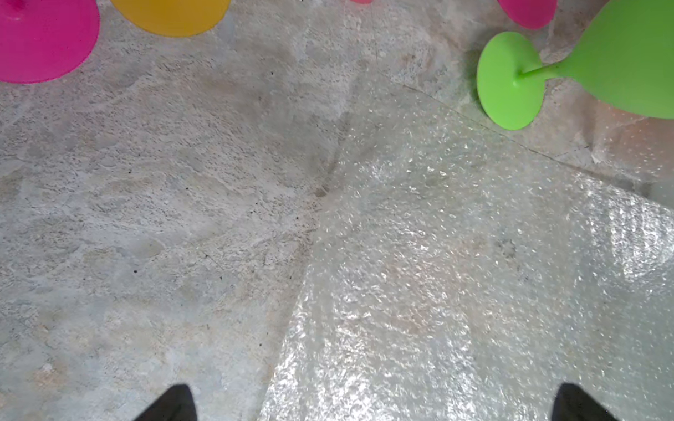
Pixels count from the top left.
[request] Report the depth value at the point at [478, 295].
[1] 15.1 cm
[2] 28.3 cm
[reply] 2
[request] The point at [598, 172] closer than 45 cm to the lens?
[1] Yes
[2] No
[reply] 1
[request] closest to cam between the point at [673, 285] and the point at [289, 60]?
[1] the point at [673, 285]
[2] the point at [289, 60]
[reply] 2
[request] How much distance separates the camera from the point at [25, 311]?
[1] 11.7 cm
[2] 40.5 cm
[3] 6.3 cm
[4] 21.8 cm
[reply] 4
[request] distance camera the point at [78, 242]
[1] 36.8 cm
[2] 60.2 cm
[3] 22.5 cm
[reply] 3
